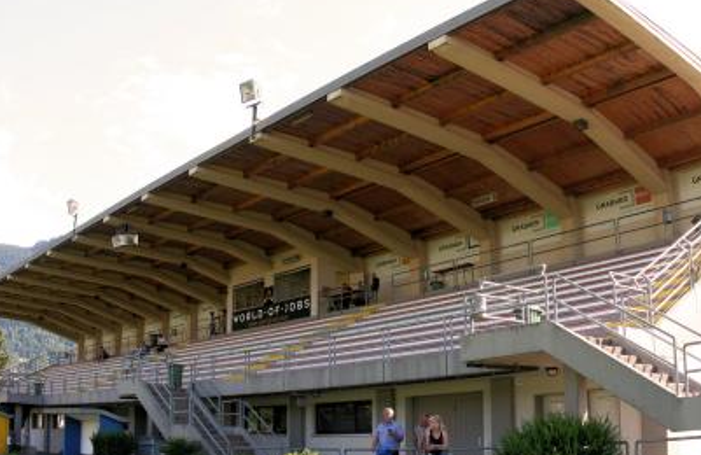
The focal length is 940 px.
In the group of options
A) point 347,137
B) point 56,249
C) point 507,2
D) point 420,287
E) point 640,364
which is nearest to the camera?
point 640,364

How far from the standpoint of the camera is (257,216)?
33.2m

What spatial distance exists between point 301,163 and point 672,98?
10761 mm

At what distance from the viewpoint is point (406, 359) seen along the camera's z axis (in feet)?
65.9

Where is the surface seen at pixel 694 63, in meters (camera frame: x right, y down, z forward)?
(7.16, -3.40, 19.80)

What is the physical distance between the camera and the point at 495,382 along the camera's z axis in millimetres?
20974

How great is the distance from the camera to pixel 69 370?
53410mm

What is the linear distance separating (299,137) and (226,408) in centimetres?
854

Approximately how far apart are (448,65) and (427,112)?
2.71 meters

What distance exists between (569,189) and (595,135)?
412 cm

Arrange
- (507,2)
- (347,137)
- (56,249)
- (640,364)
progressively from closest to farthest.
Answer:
(640,364), (507,2), (347,137), (56,249)

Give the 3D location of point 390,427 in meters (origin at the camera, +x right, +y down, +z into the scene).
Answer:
(0.78, 3.87, 18.12)

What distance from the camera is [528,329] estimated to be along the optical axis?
15.6 metres

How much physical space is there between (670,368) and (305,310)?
21667 mm

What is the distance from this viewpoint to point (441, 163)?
88.2ft

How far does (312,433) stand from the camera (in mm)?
26162

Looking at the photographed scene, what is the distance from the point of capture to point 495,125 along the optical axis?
79.0ft

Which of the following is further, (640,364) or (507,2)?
(507,2)

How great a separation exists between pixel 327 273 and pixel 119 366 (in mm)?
12284

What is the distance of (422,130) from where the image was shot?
23.2m

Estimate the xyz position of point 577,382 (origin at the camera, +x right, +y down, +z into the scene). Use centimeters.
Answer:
(370, 252, 1529)

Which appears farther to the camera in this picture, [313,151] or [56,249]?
[56,249]

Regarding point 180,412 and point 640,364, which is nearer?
point 640,364
